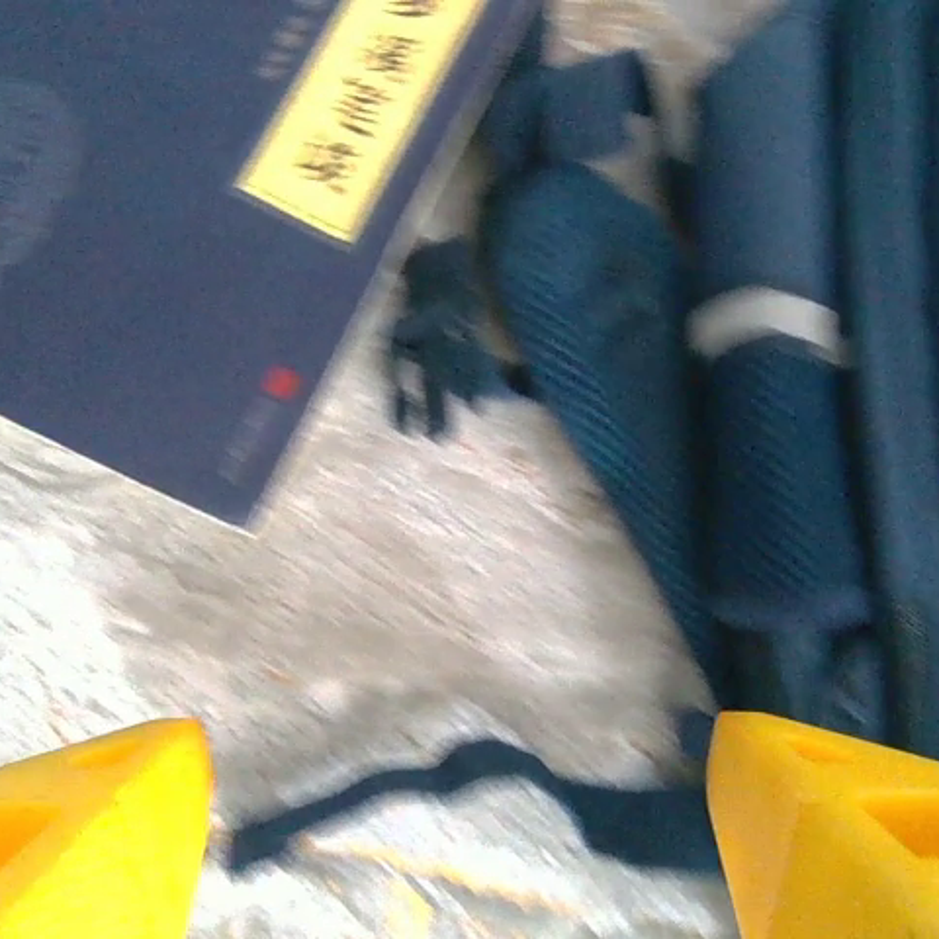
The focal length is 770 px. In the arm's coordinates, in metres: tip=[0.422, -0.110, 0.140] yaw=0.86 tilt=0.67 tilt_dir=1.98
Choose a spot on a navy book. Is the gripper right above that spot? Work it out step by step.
Navy book: at (104, 196)
Where the gripper would land: (303, 656)
Gap right in the picture ≈ -0.054 m
Gap up in the picture ≈ 0.113 m
Picture right, in the arm's axes = (cos(yaw), sin(yaw)) = (cos(0.86), sin(0.86)) = (0.652, 0.758)
Picture up, in the arm's axes = (-sin(yaw), cos(yaw)) = (-0.758, 0.652)
Move = gap right × picture right + gap up × picture up = -0.054 × (0.652, 0.758) + 0.113 × (-0.758, 0.652) = (-0.121, 0.033) m
Goal = tip + move = (0.422, -0.110) + (-0.121, 0.033) = (0.301, -0.077) m
Length of the move = √((-0.121)² + 0.033²) = 0.125 m
Lined up (within 0.02 m)? 0.125 ≥ 0.02, so no
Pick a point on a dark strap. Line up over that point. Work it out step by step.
Dark strap: at (482, 758)
Where the gripper would land: (303, 656)
Gap right in the picture ≈ 0.050 m
Gap up in the picture ≈ -0.030 m
Picture right, in the arm's axes = (cos(yaw), sin(yaw)) = (cos(0.86), sin(0.86)) = (0.652, 0.758)
Picture up, in the arm's axes = (-sin(yaw), cos(yaw)) = (-0.758, 0.652)
Move = gap right × picture right + gap up × picture up = 0.050 × (0.652, 0.758) + (-0.030) × (-0.758, 0.652) = (0.055, 0.018) m
Goal = tip + move = (0.422, -0.110) + (0.055, 0.018) = (0.477, -0.092) m
Length of the move = √(0.055² + 0.018²) = 0.058 m
Lined up before moving (within 0.02 m)? 0.058 ≥ 0.02, so no
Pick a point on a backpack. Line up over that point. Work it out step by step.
Backpack: at (867, 392)
Where the gripper would land: (303, 656)
Gap right in the picture ≈ 0.133 m
Gap up in the picture ≈ 0.067 m
Picture right, in the arm's axes = (cos(yaw), sin(yaw)) = (cos(0.86), sin(0.86)) = (0.652, 0.758)
Picture up, in the arm's axes = (-sin(yaw), cos(yaw)) = (-0.758, 0.652)
Move = gap right × picture right + gap up × picture up = 0.133 × (0.652, 0.758) + 0.067 × (-0.758, 0.652) = (0.036, 0.144) m
Goal = tip + move = (0.422, -0.110) + (0.036, 0.144) = (0.458, 0.034) m
Length of the move = √(0.036² + 0.144²) = 0.148 m
Lined up before moving (within 0.02 m)? 0.148 ≥ 0.02, so no
